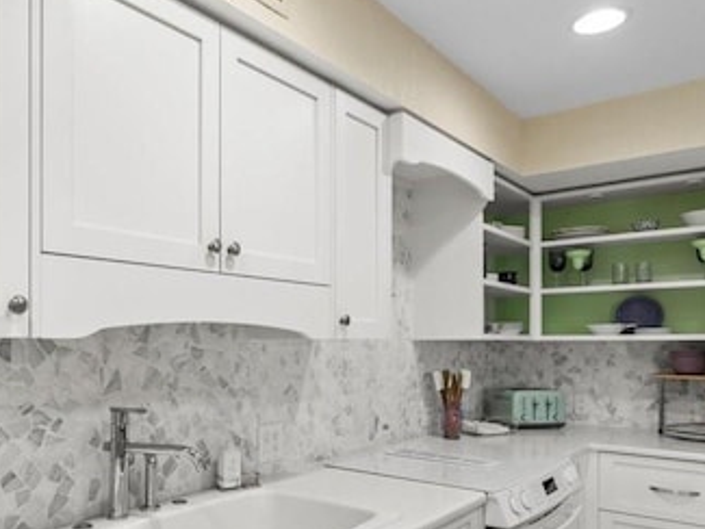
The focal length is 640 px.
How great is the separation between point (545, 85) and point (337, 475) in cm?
187

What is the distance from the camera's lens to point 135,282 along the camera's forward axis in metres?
1.30

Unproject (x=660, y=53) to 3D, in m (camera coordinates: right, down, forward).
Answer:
(1.11, -0.75, 2.69)

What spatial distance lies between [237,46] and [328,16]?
390 millimetres

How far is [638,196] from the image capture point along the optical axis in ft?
11.9

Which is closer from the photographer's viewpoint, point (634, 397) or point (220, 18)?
point (220, 18)

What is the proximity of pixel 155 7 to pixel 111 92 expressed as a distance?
9.6 inches

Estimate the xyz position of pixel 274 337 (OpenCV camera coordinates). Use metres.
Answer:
(-0.28, 0.26, 2.20)

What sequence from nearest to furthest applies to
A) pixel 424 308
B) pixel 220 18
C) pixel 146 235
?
pixel 146 235, pixel 220 18, pixel 424 308

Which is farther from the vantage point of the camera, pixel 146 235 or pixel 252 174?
pixel 252 174

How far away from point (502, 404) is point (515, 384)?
1.17 ft

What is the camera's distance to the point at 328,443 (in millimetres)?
2419

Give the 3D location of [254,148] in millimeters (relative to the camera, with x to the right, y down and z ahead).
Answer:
(-265, -294, 1698)

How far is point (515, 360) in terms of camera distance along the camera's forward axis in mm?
3890

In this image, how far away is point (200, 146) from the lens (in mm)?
1514

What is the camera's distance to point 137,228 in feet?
4.37

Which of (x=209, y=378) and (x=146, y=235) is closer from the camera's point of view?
(x=146, y=235)

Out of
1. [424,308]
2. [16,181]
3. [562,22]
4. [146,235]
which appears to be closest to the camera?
[16,181]

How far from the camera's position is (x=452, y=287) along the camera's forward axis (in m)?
2.96

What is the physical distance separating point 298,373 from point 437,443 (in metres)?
0.88

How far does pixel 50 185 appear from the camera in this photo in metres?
1.16

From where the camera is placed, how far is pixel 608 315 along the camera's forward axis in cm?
360

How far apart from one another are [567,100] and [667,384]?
1.50 metres
